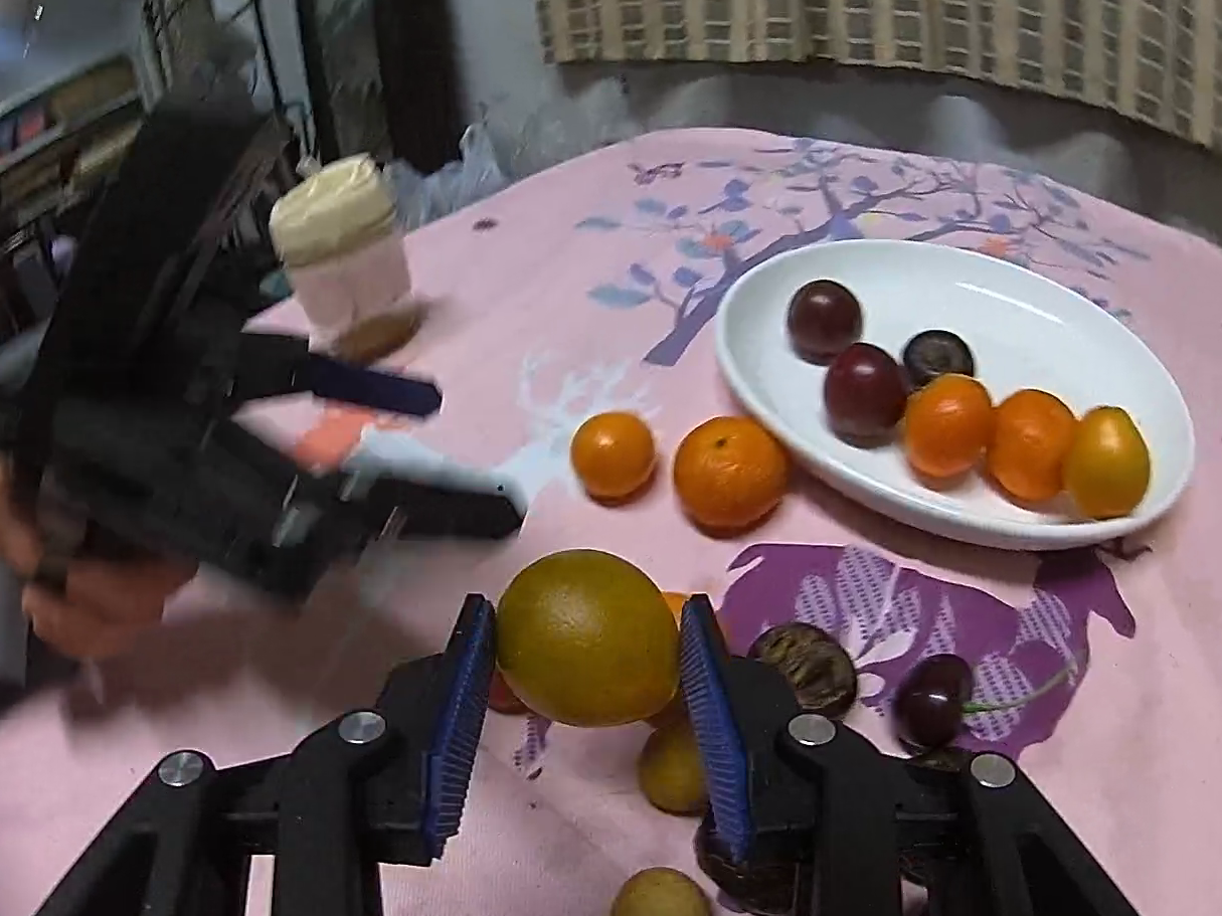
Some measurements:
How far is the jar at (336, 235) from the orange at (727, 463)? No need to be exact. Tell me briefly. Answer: Close to 10 in.
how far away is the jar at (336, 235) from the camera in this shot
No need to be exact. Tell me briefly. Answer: 13 in from the camera.
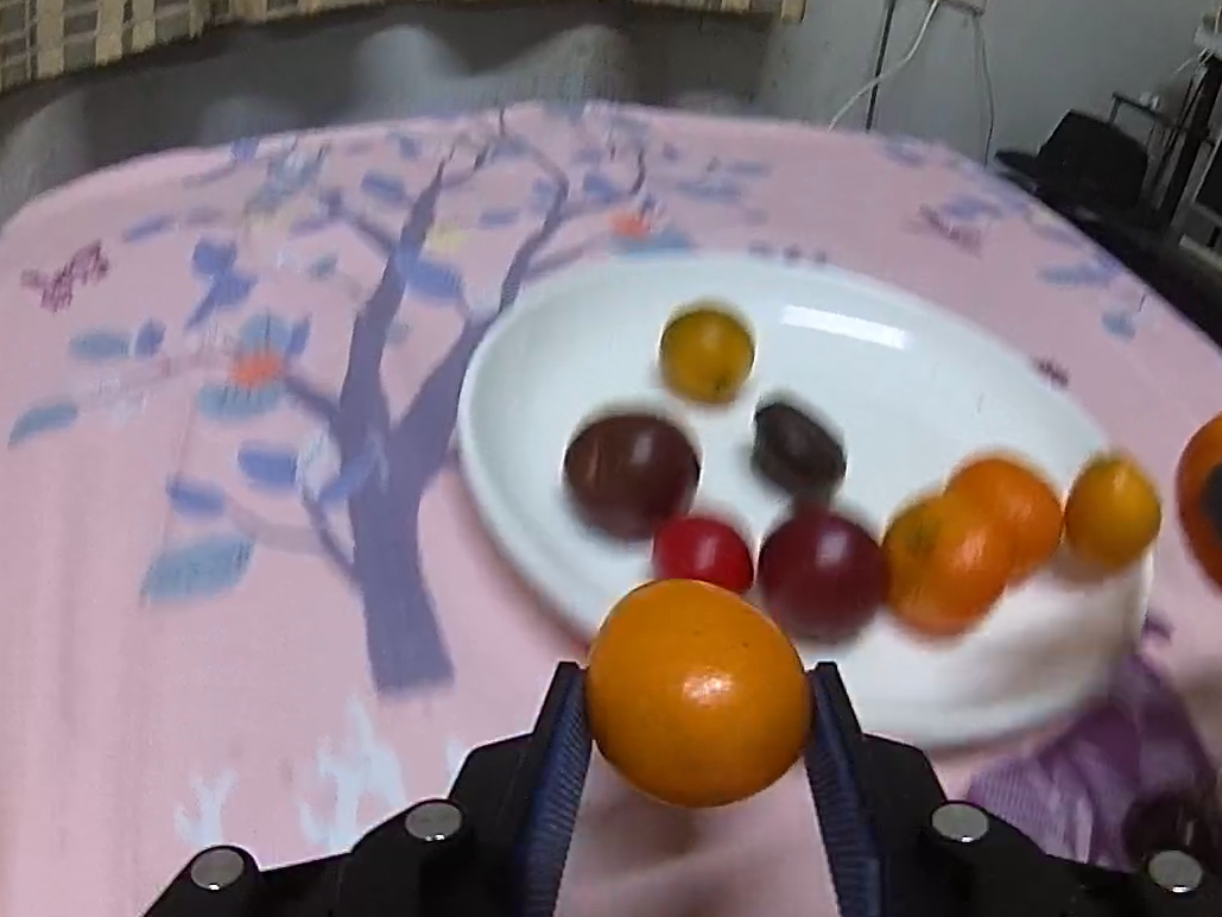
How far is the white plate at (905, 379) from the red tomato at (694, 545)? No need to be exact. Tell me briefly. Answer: Close to 7 in.
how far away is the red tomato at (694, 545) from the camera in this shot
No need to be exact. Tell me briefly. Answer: 8 in from the camera.
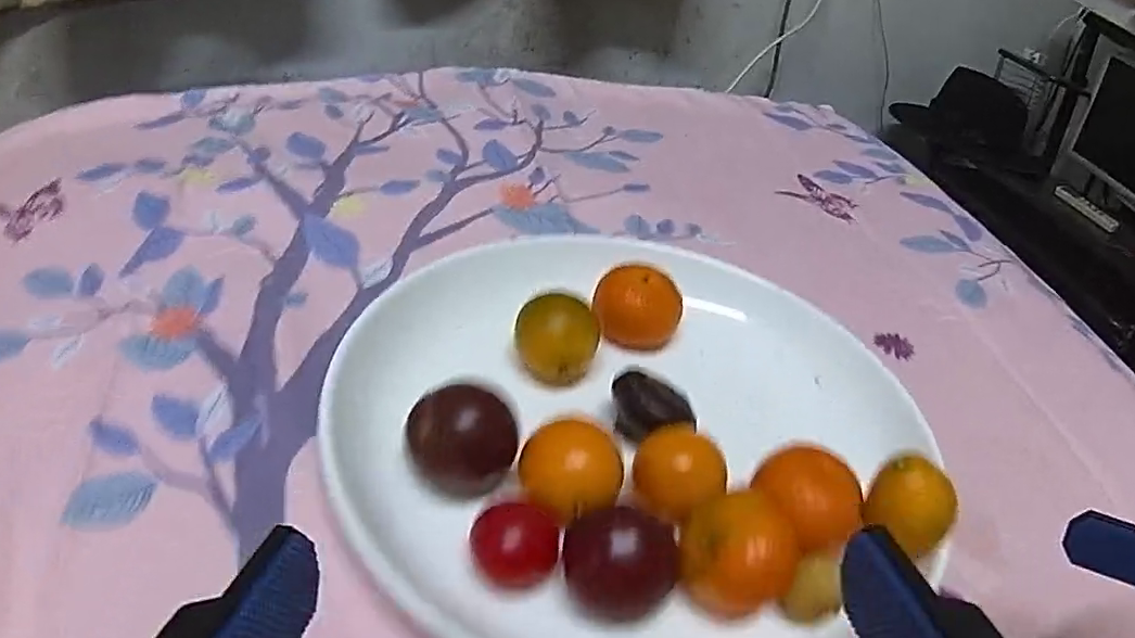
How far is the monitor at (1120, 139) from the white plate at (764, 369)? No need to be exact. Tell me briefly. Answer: Close to 55 in.
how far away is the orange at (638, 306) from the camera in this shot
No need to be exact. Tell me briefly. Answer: 12 in from the camera.
